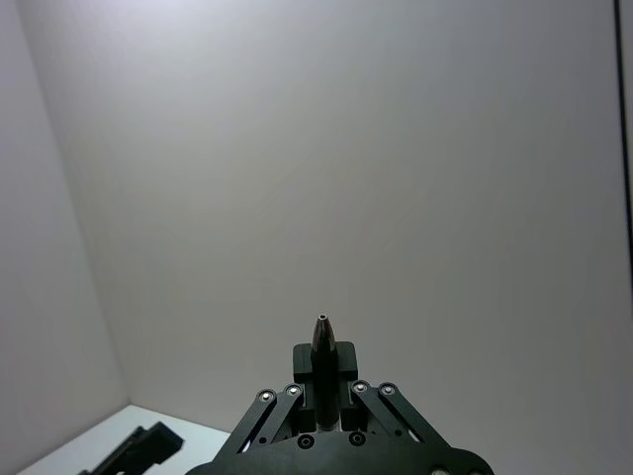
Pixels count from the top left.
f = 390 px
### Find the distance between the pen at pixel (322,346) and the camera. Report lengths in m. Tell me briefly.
0.170 meters, roughly.

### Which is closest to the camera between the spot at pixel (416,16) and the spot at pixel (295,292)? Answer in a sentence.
That would be the spot at pixel (416,16).

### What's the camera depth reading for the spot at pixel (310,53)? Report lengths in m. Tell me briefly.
Roughly 0.504 meters from the viewpoint.

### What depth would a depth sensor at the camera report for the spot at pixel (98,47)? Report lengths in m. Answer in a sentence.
It's 0.772 meters away.

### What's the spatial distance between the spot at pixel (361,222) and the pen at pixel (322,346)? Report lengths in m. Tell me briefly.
Just about 0.365 meters.

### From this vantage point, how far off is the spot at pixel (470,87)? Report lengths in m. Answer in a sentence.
The camera is 0.409 meters from the spot at pixel (470,87).

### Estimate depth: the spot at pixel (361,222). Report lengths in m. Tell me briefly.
Looks like 0.524 meters.

